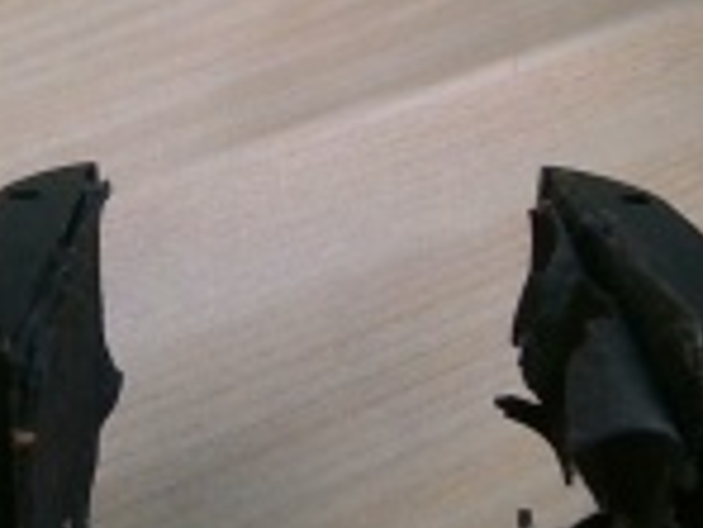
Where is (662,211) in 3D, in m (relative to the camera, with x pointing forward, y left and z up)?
(0.097, -0.028, 0.005)

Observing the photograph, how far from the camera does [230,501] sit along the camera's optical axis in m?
0.13

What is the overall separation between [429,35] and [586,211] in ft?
0.29

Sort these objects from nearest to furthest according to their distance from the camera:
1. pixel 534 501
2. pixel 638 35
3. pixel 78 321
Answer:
1. pixel 78 321
2. pixel 534 501
3. pixel 638 35

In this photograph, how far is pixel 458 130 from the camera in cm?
17.0

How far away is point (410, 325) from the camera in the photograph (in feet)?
0.49

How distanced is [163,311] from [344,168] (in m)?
0.04

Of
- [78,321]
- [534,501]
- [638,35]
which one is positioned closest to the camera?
[78,321]

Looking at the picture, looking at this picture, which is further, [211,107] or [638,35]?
[638,35]

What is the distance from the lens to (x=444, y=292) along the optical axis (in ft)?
0.51

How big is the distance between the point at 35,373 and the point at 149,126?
0.09 m

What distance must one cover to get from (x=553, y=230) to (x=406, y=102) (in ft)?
0.23

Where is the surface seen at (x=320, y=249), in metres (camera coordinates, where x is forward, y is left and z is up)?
(0.153, 0.005, 0.002)

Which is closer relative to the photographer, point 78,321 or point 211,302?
point 78,321

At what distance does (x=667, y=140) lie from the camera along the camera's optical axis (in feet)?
0.59

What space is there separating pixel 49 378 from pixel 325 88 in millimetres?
100

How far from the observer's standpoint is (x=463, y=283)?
0.513 ft

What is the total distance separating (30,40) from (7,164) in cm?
2.4

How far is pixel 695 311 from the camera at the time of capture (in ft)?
0.27

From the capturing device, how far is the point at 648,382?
8.5cm

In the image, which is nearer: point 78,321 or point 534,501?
point 78,321

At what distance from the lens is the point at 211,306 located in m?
0.14

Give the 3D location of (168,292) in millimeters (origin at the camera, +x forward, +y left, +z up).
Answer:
(143, 26, -4)
